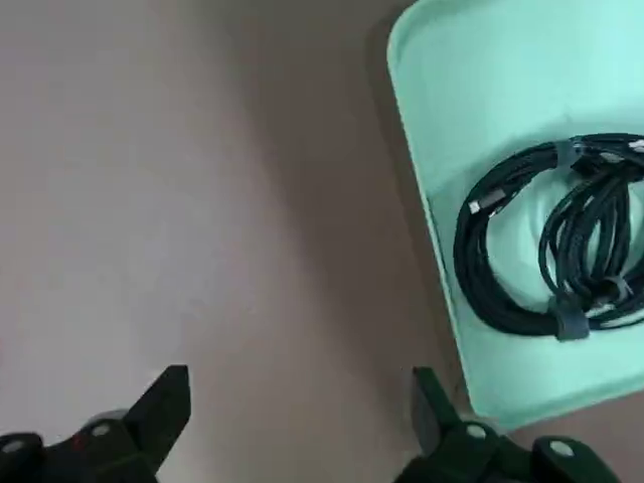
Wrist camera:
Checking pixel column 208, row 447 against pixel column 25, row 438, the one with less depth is pixel column 25, row 438.
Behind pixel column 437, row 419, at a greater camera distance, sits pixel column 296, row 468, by 11.0 in.
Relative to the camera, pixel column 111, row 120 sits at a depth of 11.1 in.
